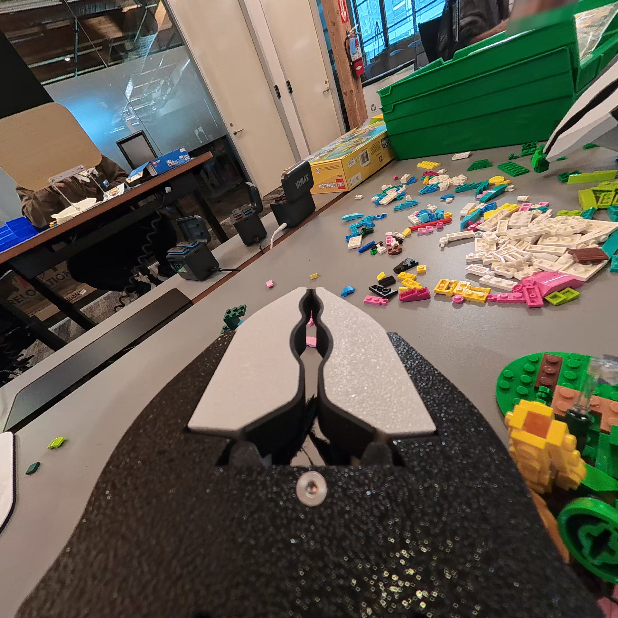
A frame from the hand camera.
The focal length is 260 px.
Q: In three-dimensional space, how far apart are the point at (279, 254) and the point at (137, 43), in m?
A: roughly 4.048 metres
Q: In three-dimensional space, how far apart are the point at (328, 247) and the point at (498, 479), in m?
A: roughly 0.334 metres
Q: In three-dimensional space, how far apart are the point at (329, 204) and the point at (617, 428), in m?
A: roughly 0.486 metres
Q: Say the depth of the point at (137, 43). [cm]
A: roughly 277.4 centimetres
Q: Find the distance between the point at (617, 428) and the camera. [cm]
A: roughly 9.4 centimetres
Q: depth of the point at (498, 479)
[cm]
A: roughly 5.5 centimetres
